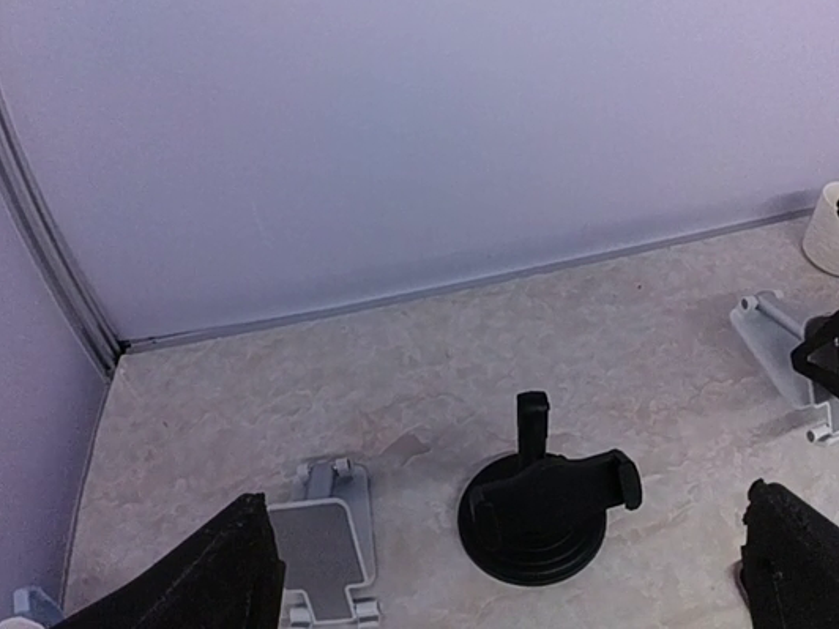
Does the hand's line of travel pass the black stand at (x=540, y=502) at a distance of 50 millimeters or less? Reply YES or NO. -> NO
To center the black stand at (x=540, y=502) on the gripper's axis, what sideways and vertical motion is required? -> 1.6 centimeters right and 12.1 centimeters down
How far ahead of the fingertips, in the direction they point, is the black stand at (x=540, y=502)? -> 10.1 centimeters
